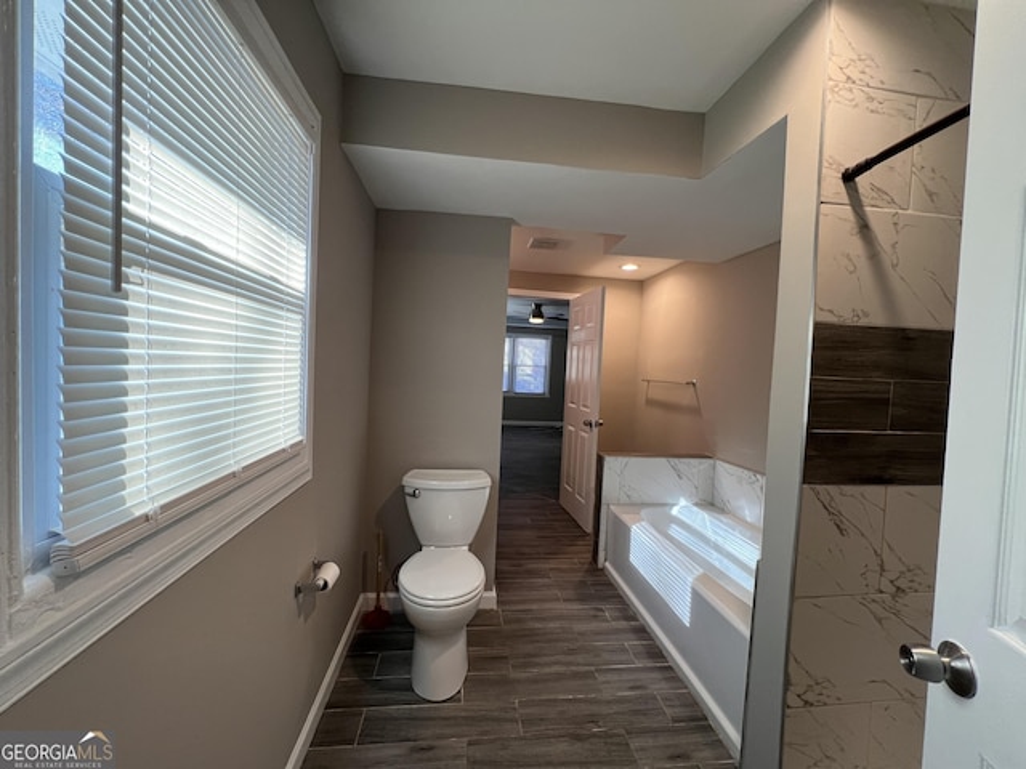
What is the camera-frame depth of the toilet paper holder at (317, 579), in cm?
141.3
